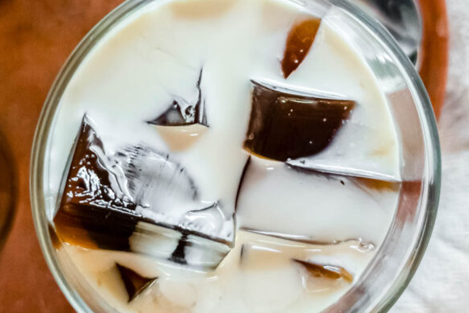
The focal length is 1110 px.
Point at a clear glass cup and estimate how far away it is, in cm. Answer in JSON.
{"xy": [375, 275], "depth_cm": 24.3}
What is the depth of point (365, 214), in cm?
23.4
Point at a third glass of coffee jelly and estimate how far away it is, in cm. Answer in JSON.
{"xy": [236, 173], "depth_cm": 22.9}
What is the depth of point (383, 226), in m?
0.238
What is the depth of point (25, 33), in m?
0.273
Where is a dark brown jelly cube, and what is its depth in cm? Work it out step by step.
Position in the image: (292, 123)
Endpoints: (248, 128), (348, 116)
Apparent span = √((348 − 248)² + (128 − 116)²) = 101 px
Physical span ≈ 2.1 cm
Distance from the camera = focal length × physical span ÷ apparent span = 1110 × 2.1 ÷ 101 = 23.1 cm
